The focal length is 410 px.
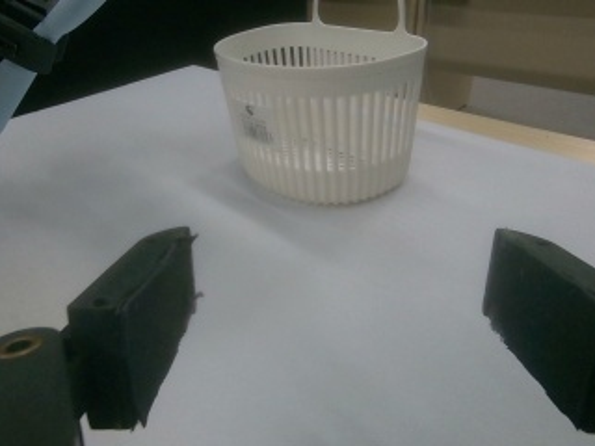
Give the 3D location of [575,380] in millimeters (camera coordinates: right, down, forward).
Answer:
(49, 28, 70)

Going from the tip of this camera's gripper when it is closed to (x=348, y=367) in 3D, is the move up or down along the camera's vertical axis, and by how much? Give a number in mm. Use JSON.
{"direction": "down", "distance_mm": 64}

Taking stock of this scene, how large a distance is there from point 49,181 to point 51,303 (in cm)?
16.5

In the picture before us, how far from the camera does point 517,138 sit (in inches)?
17.07

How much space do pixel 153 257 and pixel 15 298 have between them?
228mm

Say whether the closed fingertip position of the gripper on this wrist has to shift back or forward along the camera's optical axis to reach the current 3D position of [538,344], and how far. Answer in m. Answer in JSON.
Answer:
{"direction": "back", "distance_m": 0.033}

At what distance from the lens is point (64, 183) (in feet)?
1.184

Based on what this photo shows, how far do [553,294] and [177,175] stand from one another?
0.328 m

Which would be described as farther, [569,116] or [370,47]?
[569,116]

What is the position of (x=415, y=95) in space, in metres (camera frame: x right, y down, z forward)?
(0.085, -0.092, 0.288)

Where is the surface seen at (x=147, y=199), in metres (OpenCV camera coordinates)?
(-0.122, -0.019, 0.331)

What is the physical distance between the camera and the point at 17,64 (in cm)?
25.9

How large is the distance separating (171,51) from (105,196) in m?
0.430

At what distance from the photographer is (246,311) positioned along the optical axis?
0.756 feet

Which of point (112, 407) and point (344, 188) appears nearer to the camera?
point (112, 407)

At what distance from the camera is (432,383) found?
0.187 m

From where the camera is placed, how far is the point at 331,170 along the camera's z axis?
0.292 metres

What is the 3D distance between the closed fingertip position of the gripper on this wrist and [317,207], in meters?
0.196

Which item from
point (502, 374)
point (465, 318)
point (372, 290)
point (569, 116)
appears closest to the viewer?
point (502, 374)

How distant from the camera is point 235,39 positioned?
333mm

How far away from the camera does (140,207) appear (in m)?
0.323

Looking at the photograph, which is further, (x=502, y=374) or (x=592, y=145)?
(x=592, y=145)

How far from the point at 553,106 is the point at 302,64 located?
1810 mm

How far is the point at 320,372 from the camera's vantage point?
196 mm

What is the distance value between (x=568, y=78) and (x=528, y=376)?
66.69 inches

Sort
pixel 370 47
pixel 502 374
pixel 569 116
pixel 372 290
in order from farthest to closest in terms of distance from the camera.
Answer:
pixel 569 116, pixel 370 47, pixel 372 290, pixel 502 374

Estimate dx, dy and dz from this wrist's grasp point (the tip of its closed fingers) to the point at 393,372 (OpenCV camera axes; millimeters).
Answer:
(36, 66, 81)
